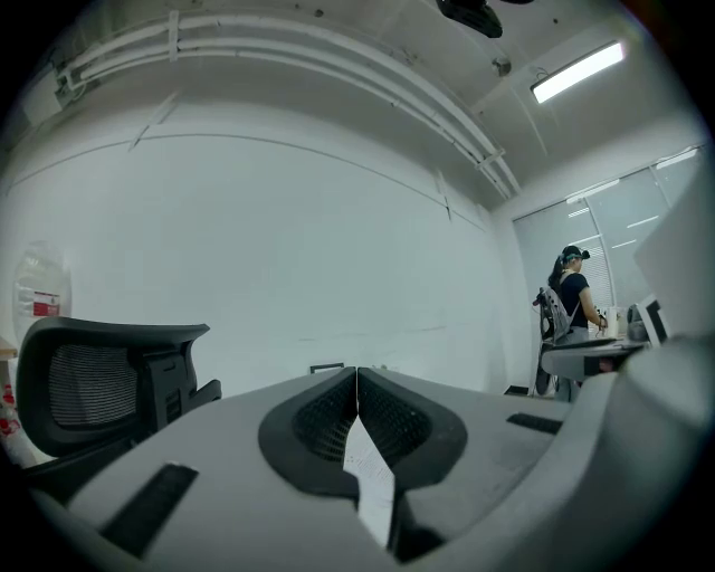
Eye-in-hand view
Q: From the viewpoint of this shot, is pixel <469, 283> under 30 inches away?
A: no
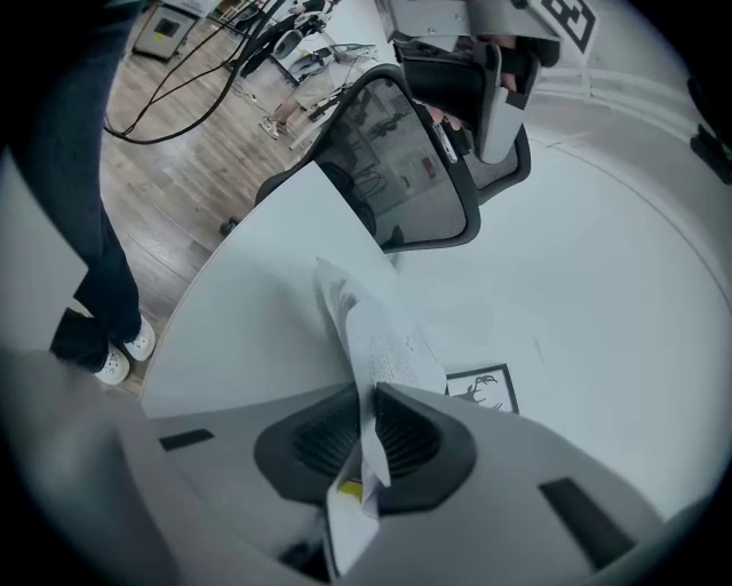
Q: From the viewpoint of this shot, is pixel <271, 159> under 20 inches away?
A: no
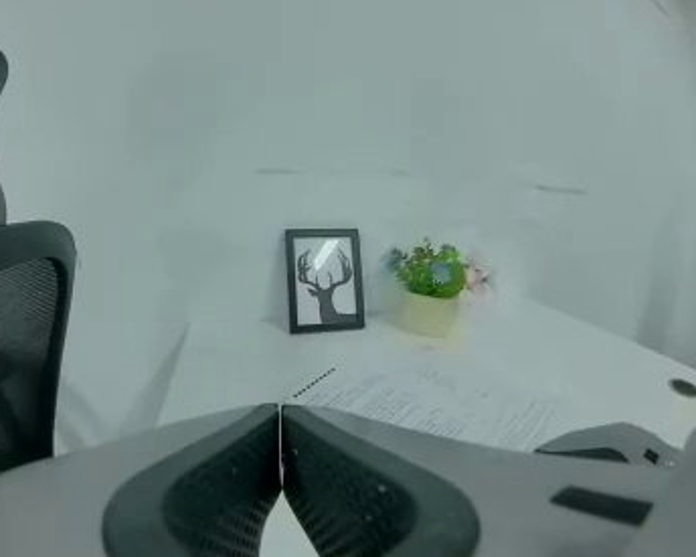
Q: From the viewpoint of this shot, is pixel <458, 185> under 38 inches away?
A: yes
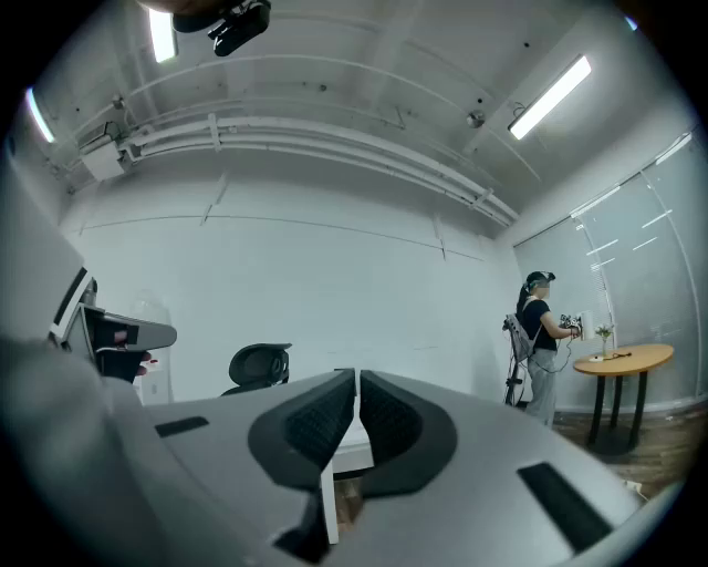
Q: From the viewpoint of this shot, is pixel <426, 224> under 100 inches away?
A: yes
